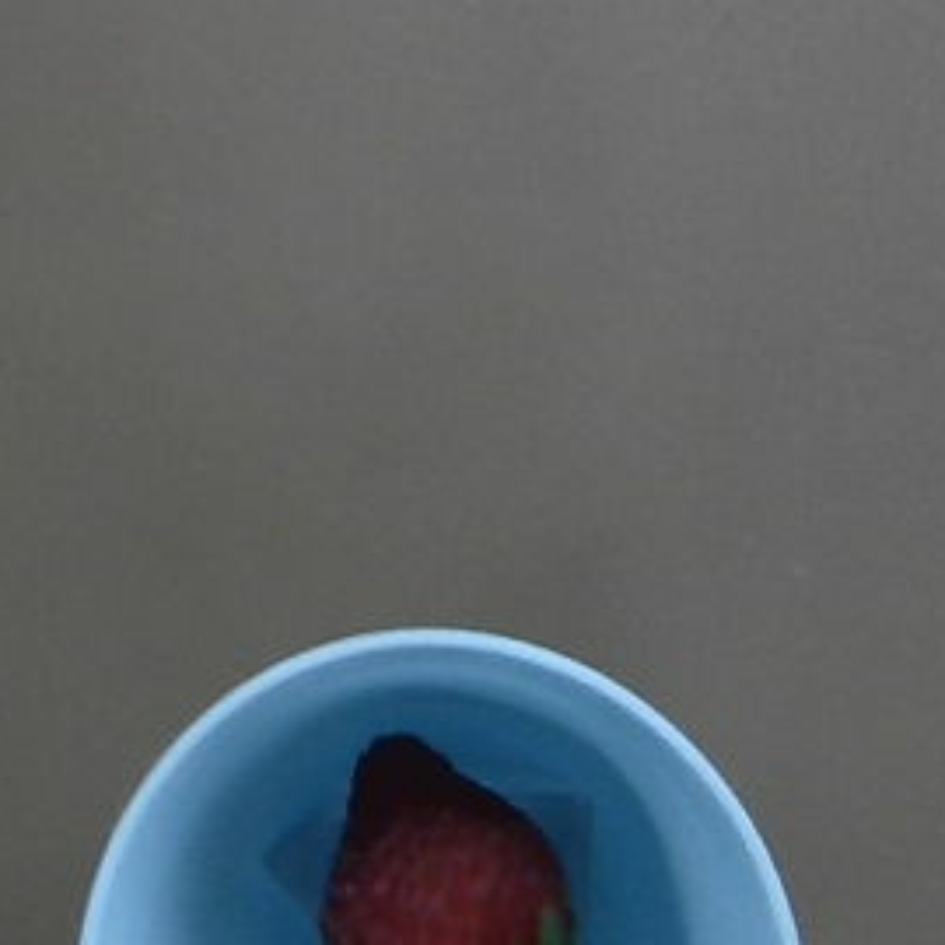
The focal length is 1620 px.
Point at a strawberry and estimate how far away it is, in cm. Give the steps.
Location: (449, 894)
Opposite edges: (328, 900), (560, 867)
Size in the image = √((560 − 328)² + (900 − 867)²) = 234 px
Physical size ≈ 3.1 cm
Depth = focal length × physical size / size in the image = 1620 × 3.1 / 234 = 21.5 cm
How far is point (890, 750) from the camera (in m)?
0.248
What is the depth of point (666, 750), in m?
0.182
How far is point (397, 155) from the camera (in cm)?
28.3
